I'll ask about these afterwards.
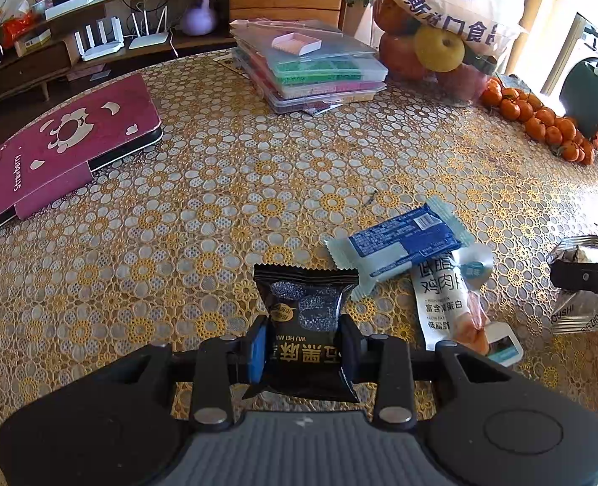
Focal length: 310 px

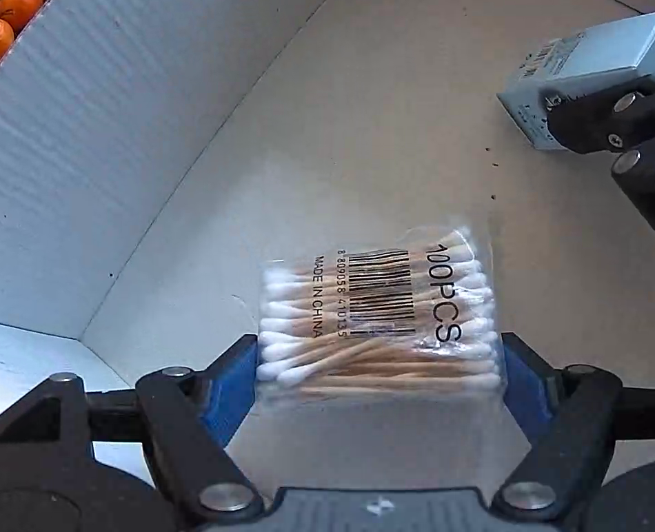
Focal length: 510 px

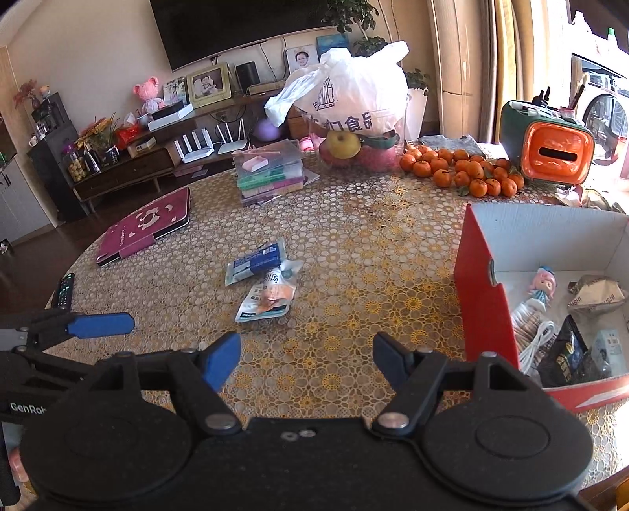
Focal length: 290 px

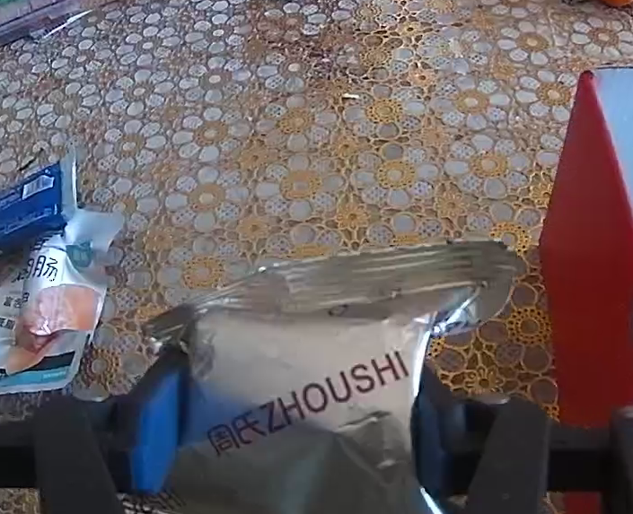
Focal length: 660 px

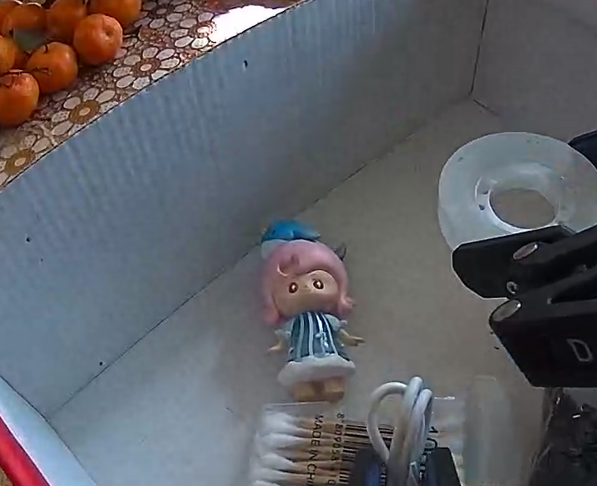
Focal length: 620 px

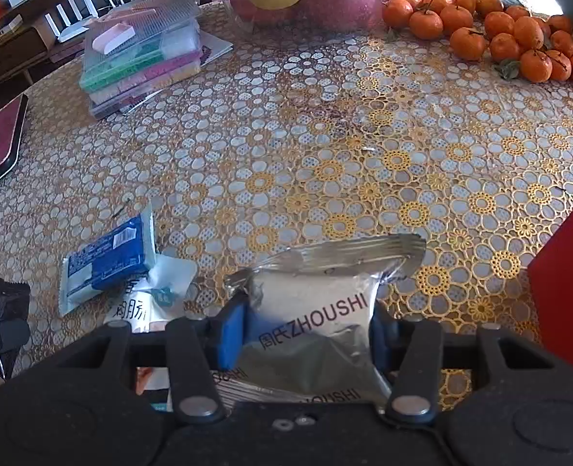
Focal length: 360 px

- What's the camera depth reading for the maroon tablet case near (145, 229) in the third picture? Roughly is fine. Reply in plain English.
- The z-distance from the camera to the maroon tablet case near (145, 229) in the third picture is 566 mm.
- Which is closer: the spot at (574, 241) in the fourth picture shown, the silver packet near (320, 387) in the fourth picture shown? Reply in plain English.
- Checking the spot at (574, 241) in the fourth picture shown against the silver packet near (320, 387) in the fourth picture shown, the one with less depth is the silver packet near (320, 387) in the fourth picture shown.
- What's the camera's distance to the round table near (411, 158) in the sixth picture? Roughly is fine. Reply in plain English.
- Along the camera's viewing axis, the round table near (411, 158) in the sixth picture is 242 mm out.
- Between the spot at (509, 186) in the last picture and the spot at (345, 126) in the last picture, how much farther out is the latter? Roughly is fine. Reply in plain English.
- The additional distance from the camera to the spot at (345, 126) in the last picture, beyond the spot at (509, 186) in the last picture, is 52 mm.
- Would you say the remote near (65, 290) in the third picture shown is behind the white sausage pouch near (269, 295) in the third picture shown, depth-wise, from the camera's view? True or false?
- True.
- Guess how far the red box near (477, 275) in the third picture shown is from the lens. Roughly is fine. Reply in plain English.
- From the lens, the red box near (477, 275) in the third picture shown is about 249 mm away.
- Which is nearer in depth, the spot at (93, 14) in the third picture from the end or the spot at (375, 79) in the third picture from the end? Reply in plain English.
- Of the two, the spot at (93, 14) in the third picture from the end and the spot at (375, 79) in the third picture from the end, the one nearest the camera is the spot at (375, 79) in the third picture from the end.
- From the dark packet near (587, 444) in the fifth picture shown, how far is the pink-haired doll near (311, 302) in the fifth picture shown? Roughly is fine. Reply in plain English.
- The distance separating the dark packet near (587, 444) in the fifth picture shown and the pink-haired doll near (311, 302) in the fifth picture shown is roughly 113 mm.
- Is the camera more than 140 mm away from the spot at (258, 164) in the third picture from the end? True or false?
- True.
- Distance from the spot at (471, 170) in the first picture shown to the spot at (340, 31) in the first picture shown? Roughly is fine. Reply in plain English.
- Measured in 3D, the distance from the spot at (340, 31) in the first picture shown to the spot at (471, 170) in the first picture shown is 261 mm.
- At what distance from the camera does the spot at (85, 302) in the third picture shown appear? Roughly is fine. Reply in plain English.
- Looking through the camera, the spot at (85, 302) in the third picture shown is about 472 mm away.
